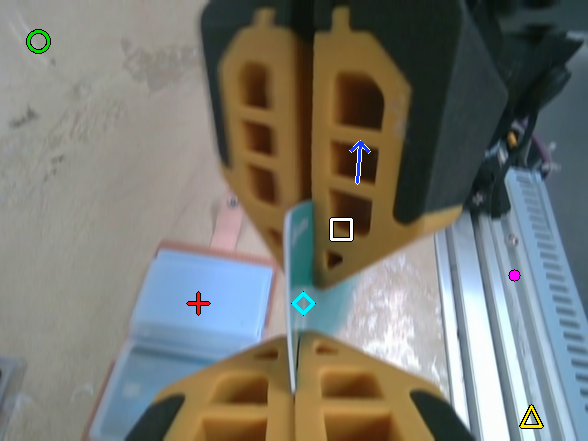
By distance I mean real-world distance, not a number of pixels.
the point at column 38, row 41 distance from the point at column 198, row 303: 42.0cm.
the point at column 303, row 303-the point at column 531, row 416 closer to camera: The point at column 303, row 303.
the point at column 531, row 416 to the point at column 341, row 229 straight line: 28.6cm.
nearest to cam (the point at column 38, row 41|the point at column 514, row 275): The point at column 514, row 275.
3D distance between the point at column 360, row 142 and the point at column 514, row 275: 33.0cm.
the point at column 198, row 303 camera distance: 27.5cm.
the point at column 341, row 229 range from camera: 8.0cm.
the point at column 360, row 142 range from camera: 6.8cm.
